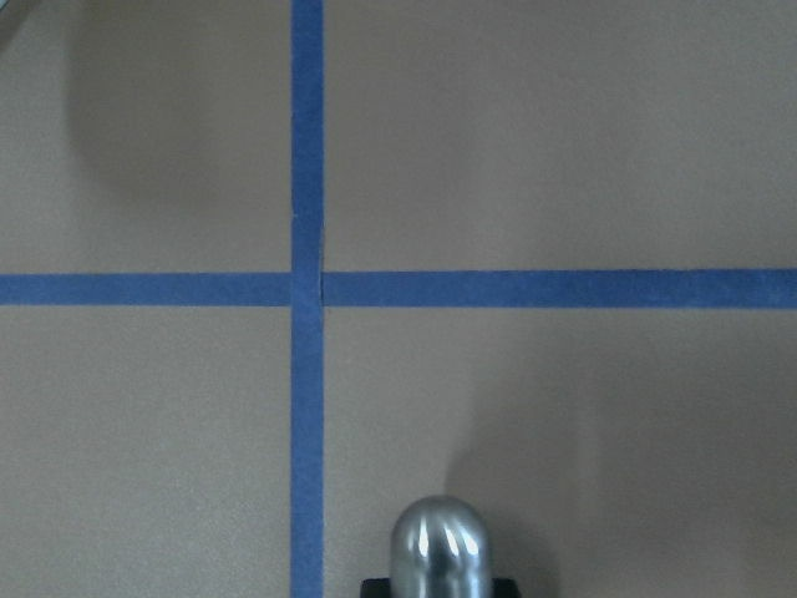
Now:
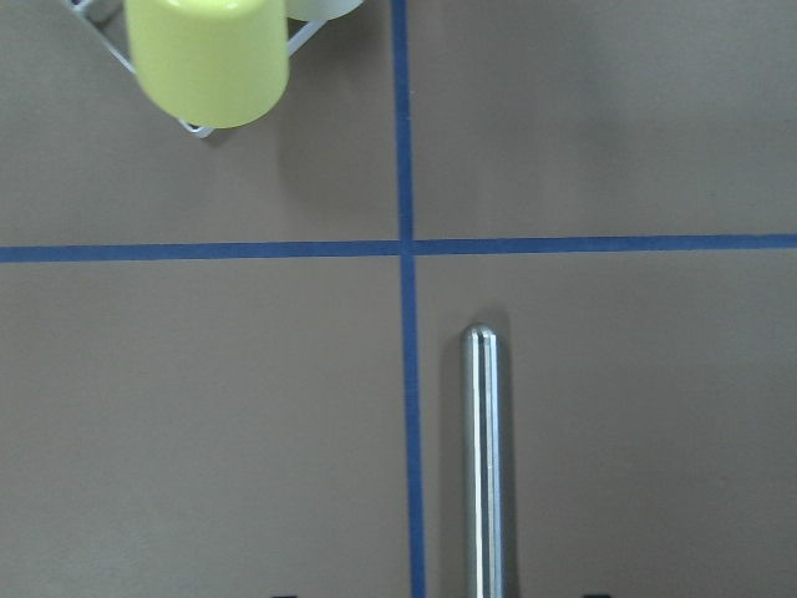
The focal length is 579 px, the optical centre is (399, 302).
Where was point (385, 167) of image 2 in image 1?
[266, 110]
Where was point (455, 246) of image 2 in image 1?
[415, 287]
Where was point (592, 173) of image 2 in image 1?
[782, 99]
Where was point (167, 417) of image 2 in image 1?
out of view
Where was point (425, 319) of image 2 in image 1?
[344, 453]
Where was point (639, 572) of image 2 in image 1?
out of view
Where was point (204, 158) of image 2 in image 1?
out of view
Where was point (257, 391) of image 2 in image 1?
[23, 568]
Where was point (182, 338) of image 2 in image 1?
out of view
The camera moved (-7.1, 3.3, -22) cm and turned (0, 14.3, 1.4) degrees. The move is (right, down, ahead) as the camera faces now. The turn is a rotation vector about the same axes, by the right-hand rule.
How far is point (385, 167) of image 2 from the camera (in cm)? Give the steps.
Same point in image 1: (266, 110)
Lens distortion: small
Corrected for the turn = (266, 110) rotated by (0, -14.3, -1.4) degrees = (96, 97)
Shift in x = 96 − 385 = -289 px
Pixels from centre = 96 − 399 = -303 px
Depth = (focal length × move right − pixels from centre × move ahead) ÷ shift = (579 × (-7.1) − (-303) × (-22)) ÷ (-289) = (-4110.9 − 6666) ÷ (-289) = -10776.9 ÷ (-289) = 37.3 cm
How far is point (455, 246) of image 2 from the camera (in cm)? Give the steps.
Same point in image 1: (415, 287)
Lens distortion: small
Corrected for the turn = (415, 287) rotated by (0, -14.3, -1.4) degrees = (268, 288)
Shift in x = 268 − 455 = -187 px
Pixels from centre = 268 − 399 = -131 px
Depth = (focal length × move right − pixels from centre × move ahead) ÷ shift = (579 × (-7.1) − (-131) × (-22)) ÷ (-187) = (-4110.9 − 2882) ÷ (-187) = -6992.9 ÷ (-187) = 37.4 cm
